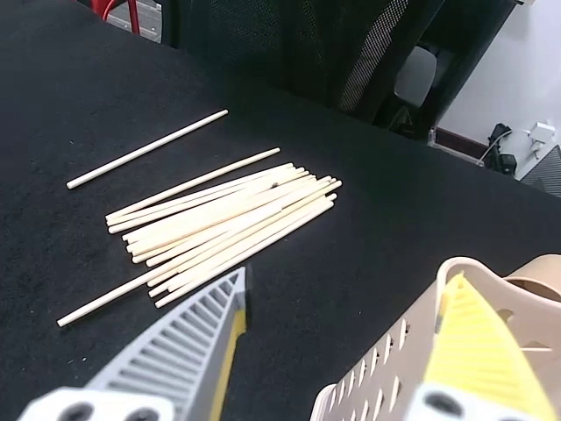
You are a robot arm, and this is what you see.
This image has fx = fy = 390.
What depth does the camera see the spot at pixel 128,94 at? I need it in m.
Estimated at 0.480 metres.
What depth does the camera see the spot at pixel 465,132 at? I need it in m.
Estimated at 1.654 metres.
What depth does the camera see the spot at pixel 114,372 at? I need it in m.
Estimated at 0.085 metres.
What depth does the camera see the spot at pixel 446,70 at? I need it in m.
Estimated at 1.053 metres.
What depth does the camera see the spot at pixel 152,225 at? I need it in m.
Estimated at 0.356 metres.
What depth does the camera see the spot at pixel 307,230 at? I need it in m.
Estimated at 0.389 metres.
